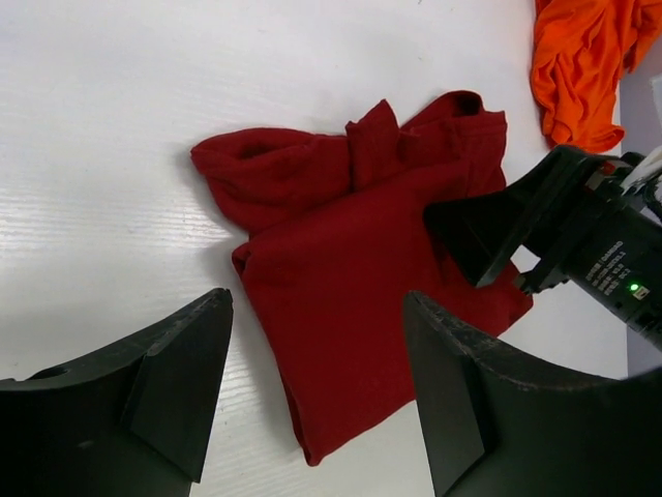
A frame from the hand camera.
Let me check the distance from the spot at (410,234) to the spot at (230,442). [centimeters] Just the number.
17.8
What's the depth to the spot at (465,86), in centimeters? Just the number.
38.4
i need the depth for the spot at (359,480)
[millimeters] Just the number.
297
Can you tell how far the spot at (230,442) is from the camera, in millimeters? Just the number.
240
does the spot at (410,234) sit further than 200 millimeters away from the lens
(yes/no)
Yes
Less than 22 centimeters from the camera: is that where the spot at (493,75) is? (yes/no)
No
